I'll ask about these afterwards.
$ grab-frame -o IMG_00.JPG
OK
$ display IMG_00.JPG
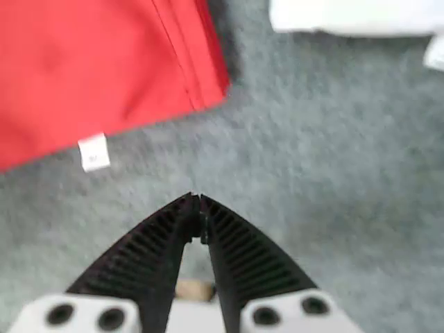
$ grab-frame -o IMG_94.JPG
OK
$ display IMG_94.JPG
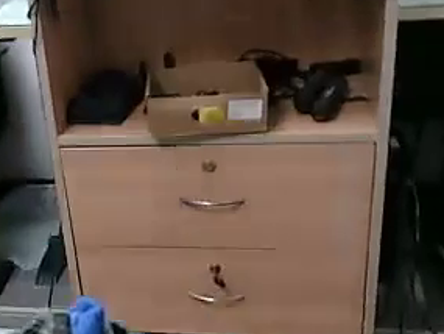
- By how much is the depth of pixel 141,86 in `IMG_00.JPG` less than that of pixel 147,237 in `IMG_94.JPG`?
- 42.5 inches
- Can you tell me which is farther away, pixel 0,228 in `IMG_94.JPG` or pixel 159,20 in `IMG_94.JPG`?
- pixel 0,228 in `IMG_94.JPG`
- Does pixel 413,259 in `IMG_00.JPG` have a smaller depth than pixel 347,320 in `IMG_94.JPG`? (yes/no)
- yes
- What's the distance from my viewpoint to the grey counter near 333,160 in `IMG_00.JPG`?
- roughly 7.2 inches
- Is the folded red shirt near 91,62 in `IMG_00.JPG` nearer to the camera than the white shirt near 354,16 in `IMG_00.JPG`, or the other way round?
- the white shirt
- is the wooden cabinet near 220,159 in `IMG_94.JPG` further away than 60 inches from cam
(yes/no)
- no
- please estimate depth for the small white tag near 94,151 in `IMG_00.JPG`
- roughly 7.6 inches
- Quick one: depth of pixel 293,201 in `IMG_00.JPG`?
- roughly 7.8 inches
